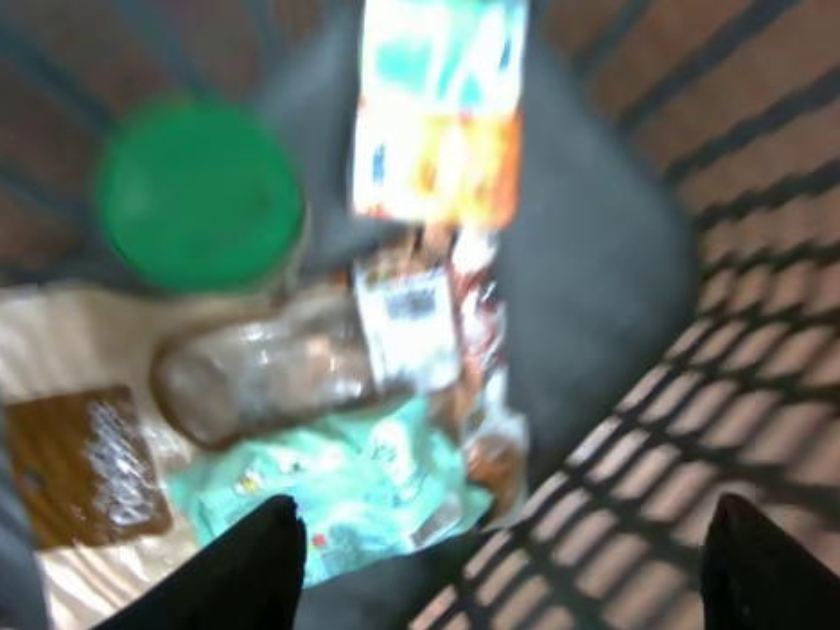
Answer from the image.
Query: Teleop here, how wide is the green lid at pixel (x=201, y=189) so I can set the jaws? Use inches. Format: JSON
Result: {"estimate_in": 2.6}
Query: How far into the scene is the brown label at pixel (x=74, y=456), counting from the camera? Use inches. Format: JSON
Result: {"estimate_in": 9.8}
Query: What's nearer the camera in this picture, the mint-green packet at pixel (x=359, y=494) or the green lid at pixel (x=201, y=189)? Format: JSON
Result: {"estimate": "green lid"}
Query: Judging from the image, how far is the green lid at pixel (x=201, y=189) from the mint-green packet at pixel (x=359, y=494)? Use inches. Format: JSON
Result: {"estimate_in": 5.3}
